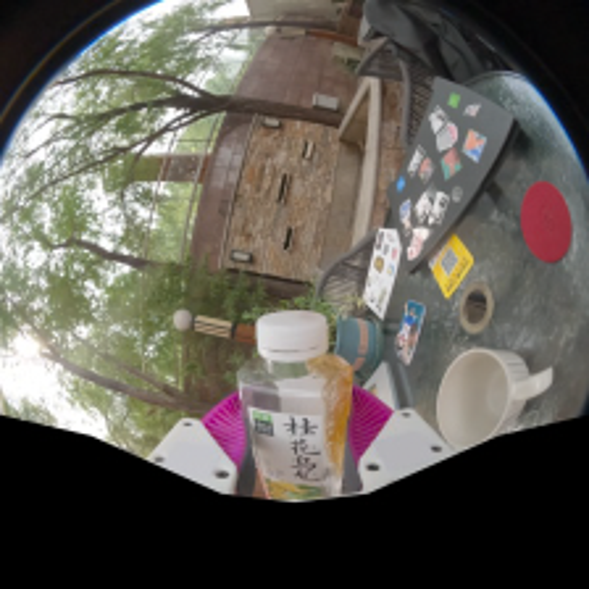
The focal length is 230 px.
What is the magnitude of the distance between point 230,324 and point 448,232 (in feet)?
7.84

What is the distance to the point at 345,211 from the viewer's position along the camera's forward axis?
3.12 meters

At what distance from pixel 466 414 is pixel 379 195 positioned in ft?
6.24

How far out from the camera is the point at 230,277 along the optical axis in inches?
115.94

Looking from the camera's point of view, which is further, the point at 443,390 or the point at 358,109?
the point at 358,109

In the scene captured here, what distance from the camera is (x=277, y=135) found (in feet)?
9.49

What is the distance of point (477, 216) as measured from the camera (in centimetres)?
25.9

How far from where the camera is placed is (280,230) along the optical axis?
3160 mm

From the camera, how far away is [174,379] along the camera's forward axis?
2.83 metres

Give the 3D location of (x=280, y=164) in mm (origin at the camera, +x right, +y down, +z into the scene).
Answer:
(-233, -1886, 2985)

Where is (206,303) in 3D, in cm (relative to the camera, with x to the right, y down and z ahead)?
(-116.9, 13.7, 284.5)

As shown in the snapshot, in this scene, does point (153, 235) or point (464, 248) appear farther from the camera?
point (153, 235)

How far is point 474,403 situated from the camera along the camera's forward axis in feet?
0.69

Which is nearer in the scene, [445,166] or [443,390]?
[443,390]

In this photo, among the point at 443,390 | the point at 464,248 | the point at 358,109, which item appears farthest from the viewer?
the point at 358,109

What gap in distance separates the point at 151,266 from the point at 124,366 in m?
1.40

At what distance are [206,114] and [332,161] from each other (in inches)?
86.21

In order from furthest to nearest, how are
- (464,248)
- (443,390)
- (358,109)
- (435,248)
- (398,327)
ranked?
1. (358,109)
2. (398,327)
3. (435,248)
4. (464,248)
5. (443,390)

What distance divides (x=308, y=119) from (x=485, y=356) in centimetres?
381.6

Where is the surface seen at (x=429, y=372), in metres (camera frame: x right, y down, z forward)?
(0.235, 0.138, 0.336)

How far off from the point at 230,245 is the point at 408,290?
3.05 m

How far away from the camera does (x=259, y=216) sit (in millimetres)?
3123

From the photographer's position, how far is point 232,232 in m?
3.15
